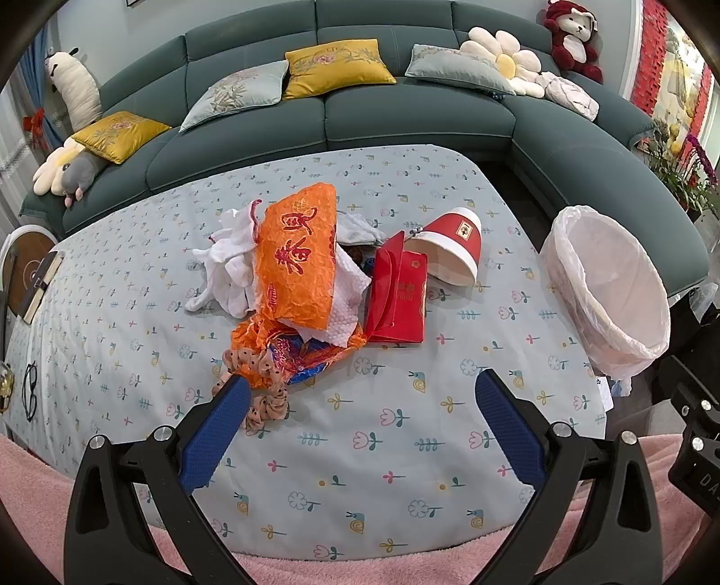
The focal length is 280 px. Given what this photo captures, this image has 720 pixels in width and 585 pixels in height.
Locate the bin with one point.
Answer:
(606,288)

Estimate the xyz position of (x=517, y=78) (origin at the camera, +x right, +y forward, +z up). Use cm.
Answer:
(80.2, 92.8, 110.0)

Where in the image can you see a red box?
[398, 297]

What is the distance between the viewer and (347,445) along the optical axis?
0.202 m

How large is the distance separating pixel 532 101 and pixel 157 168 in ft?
5.070

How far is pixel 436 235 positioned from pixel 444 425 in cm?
18.0

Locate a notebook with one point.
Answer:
[43,283]

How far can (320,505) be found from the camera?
0.563 ft

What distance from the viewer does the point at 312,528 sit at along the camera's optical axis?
0.159m

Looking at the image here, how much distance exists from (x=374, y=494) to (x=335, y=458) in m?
0.044

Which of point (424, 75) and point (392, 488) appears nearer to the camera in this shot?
point (392, 488)

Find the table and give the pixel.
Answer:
(360,471)

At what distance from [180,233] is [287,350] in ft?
0.973

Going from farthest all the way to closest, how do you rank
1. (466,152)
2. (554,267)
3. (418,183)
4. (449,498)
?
(466,152)
(418,183)
(554,267)
(449,498)

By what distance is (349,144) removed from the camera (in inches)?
31.32

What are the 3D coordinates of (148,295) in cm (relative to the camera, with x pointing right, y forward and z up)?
(-29.4, 30.1, -0.4)

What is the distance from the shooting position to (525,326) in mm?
249

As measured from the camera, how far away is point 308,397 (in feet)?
0.743

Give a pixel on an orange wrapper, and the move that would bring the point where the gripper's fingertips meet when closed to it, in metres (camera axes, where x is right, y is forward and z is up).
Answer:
(297,256), offset (-0.054, 0.100, 0.065)

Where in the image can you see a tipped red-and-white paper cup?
(449, 245)

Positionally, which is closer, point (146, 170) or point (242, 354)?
point (242, 354)

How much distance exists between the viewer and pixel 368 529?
15.8cm

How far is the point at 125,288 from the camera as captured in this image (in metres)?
0.314
